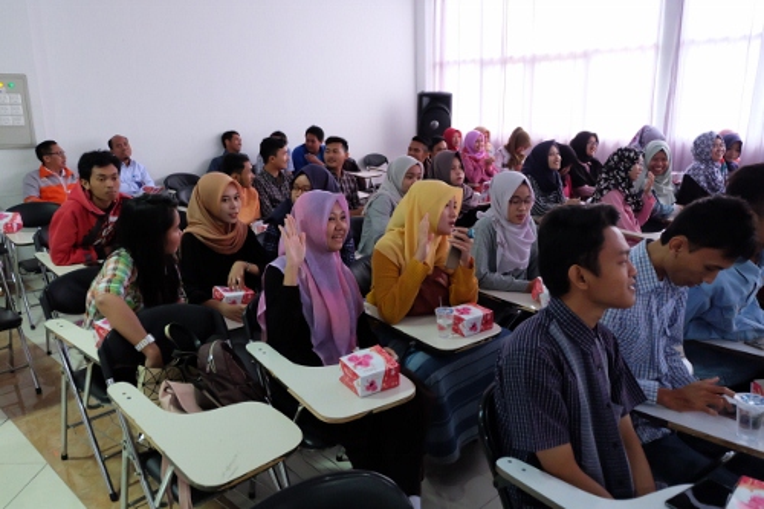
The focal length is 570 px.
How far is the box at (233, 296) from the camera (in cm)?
240.0
